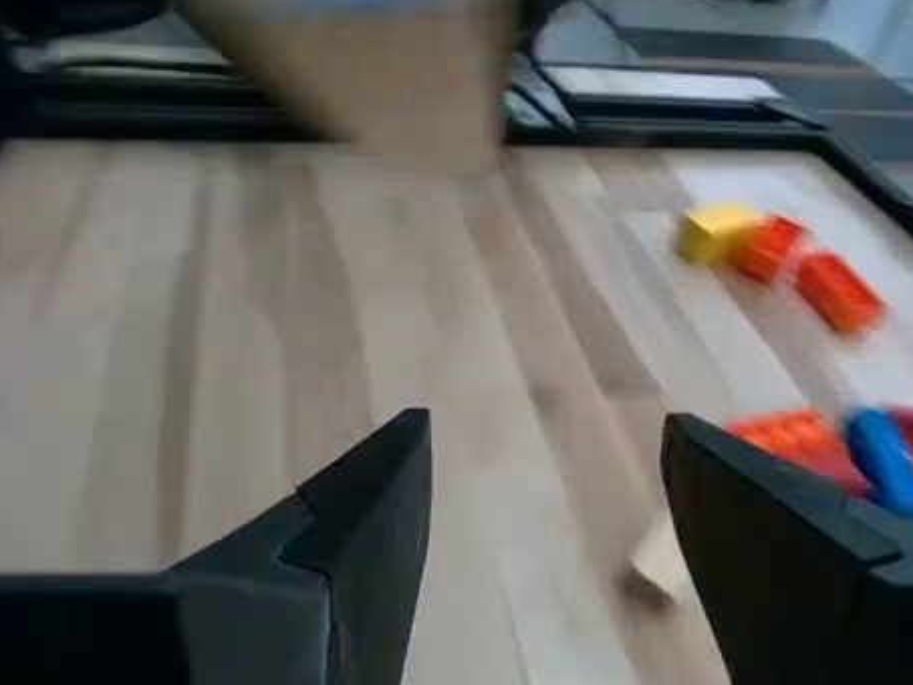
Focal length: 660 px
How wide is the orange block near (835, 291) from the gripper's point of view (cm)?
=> ~3.9 cm
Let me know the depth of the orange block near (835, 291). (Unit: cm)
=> ~46.1 cm
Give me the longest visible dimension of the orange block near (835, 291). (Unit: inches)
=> ~2.5 in
